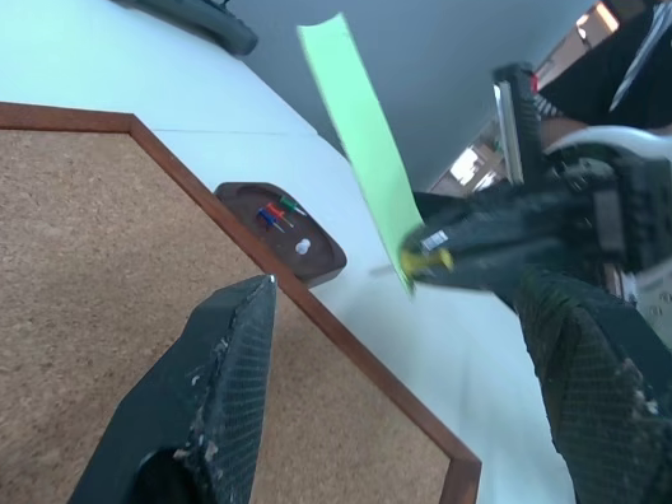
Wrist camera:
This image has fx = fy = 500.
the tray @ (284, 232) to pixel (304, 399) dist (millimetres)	148
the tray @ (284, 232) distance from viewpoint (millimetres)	350
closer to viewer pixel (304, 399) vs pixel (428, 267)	pixel (428, 267)
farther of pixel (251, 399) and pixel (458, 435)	pixel (458, 435)
